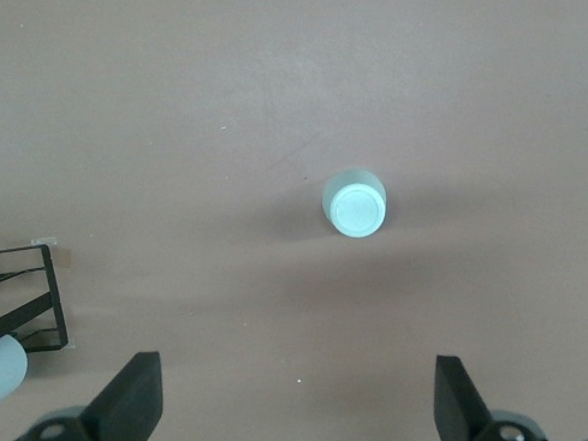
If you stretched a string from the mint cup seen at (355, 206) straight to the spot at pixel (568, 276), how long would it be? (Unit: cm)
roughly 29.7 centimeters
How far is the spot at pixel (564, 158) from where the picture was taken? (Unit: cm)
roughly 51.9 centimeters
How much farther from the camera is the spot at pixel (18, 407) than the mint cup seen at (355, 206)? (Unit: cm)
roughly 16.7 centimeters
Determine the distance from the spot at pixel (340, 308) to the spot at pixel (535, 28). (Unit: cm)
roughly 40.0 centimeters
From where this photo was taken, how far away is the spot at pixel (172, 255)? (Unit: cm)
roughly 57.9 centimeters
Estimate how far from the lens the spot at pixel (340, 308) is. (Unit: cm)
roughly 57.5 centimeters
